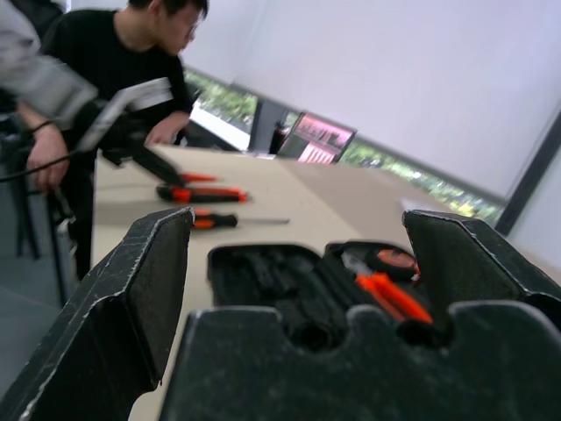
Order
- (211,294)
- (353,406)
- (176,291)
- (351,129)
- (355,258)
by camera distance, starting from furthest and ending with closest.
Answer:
1. (351,129)
2. (355,258)
3. (211,294)
4. (176,291)
5. (353,406)

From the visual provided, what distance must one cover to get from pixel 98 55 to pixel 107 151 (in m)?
0.633

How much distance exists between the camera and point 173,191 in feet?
1.590

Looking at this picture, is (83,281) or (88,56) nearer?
(83,281)

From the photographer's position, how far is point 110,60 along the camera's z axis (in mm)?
894

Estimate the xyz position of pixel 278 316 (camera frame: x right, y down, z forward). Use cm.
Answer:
(0.0, 1.5, 5.0)

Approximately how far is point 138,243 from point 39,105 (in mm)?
378

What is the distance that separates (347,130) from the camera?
111.9 cm

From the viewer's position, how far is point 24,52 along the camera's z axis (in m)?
0.338

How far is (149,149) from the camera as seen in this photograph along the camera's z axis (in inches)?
16.81

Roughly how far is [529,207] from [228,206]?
0.692 m

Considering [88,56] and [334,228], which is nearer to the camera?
[334,228]

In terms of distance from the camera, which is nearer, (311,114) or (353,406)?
(353,406)

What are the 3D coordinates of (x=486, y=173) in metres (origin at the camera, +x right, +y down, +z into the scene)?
(0.521, -0.092, 0.855)

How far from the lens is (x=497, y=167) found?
2.740 feet

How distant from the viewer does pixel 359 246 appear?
1.502 ft

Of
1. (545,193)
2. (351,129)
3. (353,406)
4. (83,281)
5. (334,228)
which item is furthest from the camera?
(351,129)

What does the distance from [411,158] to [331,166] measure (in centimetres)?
24.4

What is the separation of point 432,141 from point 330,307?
2.606ft

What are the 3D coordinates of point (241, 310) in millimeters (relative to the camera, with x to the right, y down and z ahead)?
(-5, 15, 50)

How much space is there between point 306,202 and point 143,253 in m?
0.587

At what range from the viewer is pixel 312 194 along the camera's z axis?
699 mm

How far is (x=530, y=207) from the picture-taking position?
2.544 feet
